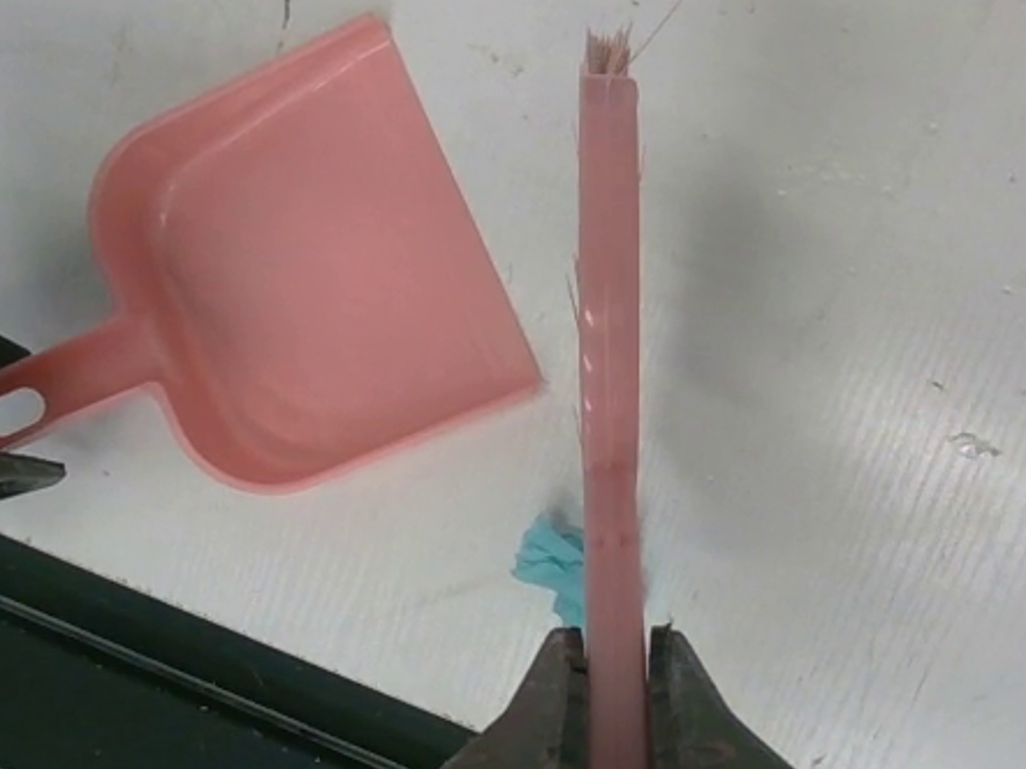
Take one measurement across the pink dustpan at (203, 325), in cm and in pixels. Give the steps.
Real size ≈ 13.9 cm
Endpoints: (121, 141), (277, 490)
Apparent size = sqrt((277 - 121)^2 + (490 - 141)^2) = 382 px
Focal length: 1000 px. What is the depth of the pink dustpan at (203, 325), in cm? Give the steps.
Depth = focal length * real size / apparent size = 1000 * 13.9 / 382 = 36.4 cm
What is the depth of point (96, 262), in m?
0.37
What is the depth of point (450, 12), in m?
0.35
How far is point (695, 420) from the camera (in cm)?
35.4
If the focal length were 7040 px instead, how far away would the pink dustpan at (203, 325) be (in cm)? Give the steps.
Depth = focal length * real size / apparent size = 7040 * 13.9 / 382 = 256.2 cm
